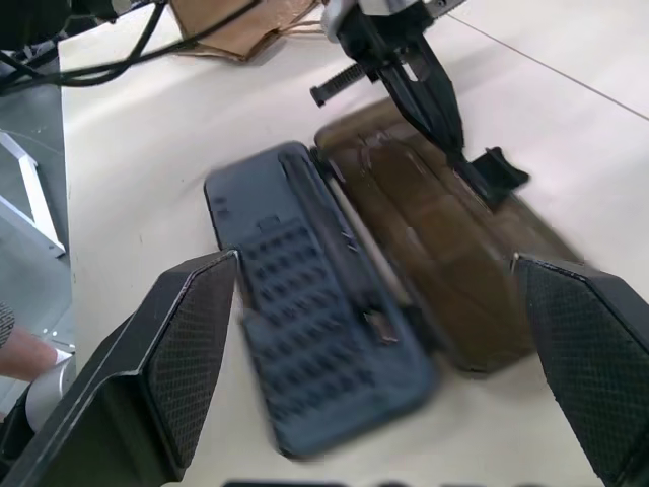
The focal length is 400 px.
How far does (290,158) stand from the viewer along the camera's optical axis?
289 millimetres

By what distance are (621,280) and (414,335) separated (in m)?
0.13

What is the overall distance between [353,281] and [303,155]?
0.373 ft

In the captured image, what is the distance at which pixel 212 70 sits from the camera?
43.2 centimetres

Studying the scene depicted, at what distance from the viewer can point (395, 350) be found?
0.632 feet

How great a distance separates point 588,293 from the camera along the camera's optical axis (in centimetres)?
7.1

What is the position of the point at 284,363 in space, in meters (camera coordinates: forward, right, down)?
(0.201, -0.018, 0.061)

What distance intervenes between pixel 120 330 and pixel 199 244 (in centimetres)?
22.1

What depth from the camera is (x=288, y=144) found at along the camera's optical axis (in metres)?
0.30

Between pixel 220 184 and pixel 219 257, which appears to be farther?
pixel 220 184

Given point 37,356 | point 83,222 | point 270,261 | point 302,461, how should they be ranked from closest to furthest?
1. point 302,461
2. point 270,261
3. point 83,222
4. point 37,356

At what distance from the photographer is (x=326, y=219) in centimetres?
25.2

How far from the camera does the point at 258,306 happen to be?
0.736ft

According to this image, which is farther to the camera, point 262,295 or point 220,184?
point 220,184

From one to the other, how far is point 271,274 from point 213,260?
14.8 cm

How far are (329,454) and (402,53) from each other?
21.0cm

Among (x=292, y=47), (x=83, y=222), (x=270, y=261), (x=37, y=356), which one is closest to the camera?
(x=270, y=261)

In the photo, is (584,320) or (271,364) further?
(271,364)

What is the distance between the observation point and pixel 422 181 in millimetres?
255

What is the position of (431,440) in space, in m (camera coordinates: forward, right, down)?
(0.174, 0.049, 0.087)

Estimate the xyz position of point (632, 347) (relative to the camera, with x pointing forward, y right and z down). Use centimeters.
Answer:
(6.1, 4.8, 1.6)

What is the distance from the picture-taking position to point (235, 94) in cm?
39.2

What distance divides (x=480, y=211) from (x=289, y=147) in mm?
143
